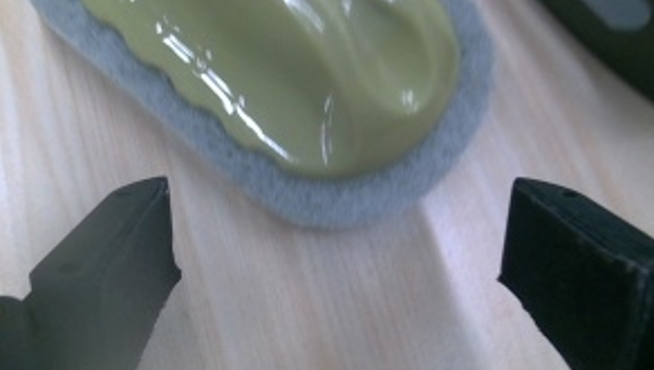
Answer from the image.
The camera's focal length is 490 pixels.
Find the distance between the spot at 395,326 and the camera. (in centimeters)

13.9 centimeters.

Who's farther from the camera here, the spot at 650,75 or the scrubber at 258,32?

The spot at 650,75.

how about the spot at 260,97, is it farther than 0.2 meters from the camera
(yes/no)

No.

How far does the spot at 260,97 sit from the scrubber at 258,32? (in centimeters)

1.5 centimeters.

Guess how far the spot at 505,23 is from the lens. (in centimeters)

15.3 centimeters.

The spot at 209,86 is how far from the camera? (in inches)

4.7 inches.

